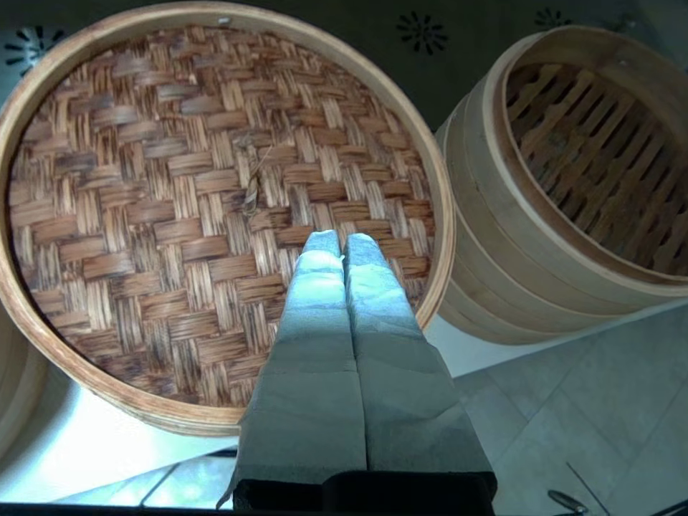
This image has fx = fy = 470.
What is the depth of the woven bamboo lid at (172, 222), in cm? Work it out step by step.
True size ≈ 26.4 cm
Edges: (11, 313), (402, 94)
Apparent size = √((402 − 11)² + (313 − 94)²) = 448 px
Distance from the camera = focal length × true size / apparent size = 470 × 26.4 / 448 = 27.7 cm
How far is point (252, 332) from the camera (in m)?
0.24
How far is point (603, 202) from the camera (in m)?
0.41
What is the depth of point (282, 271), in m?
0.26
